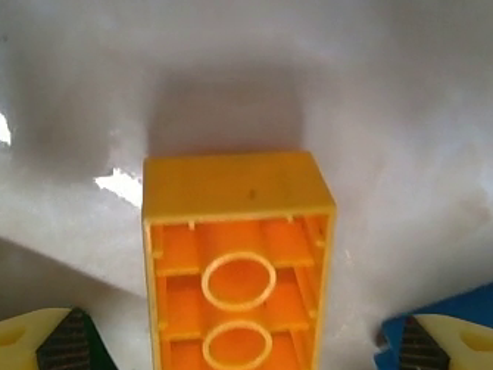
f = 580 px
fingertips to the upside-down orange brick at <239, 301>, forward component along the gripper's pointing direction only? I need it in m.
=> 0.010 meters
